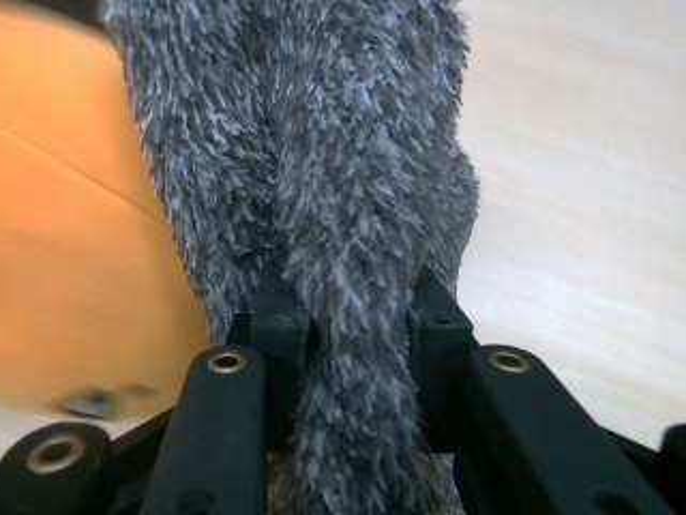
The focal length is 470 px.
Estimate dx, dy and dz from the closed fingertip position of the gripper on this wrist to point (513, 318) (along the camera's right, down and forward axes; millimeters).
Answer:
(75, 20, 96)

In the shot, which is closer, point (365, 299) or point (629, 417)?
point (365, 299)

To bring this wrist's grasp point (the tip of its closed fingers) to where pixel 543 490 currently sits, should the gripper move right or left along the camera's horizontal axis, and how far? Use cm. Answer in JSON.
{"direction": "right", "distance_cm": 2.2}

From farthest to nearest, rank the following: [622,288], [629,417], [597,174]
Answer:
[597,174], [622,288], [629,417]

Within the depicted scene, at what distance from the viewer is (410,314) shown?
0.08 m

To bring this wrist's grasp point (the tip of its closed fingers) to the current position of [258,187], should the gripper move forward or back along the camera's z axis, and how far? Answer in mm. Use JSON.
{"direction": "back", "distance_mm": 26}

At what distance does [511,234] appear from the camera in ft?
0.75

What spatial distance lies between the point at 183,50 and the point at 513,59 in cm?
24.8

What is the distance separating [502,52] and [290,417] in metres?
0.28

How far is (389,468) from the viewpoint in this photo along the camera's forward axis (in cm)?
7.1

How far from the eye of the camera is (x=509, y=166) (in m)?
0.24

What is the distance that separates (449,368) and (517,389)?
0.040 ft

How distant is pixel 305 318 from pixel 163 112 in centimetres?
4.7

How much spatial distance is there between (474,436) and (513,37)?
285mm

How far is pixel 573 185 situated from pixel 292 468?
0.731ft

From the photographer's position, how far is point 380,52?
8.1 centimetres

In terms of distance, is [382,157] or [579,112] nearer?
[382,157]

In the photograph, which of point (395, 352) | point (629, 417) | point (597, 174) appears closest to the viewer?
point (395, 352)

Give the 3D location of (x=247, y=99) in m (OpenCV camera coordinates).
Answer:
(-0.018, -0.030, 0.088)

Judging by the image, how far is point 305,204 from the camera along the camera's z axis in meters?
0.08

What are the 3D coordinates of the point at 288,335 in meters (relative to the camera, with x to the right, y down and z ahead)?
(-0.009, 0.012, 0.071)

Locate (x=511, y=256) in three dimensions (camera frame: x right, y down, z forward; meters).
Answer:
(0.077, 0.000, 0.222)

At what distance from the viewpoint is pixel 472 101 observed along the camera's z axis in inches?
10.35

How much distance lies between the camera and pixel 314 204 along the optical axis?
79 mm

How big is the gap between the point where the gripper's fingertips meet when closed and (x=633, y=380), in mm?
157

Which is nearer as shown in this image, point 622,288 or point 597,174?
point 622,288

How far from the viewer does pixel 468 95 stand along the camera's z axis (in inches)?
10.43
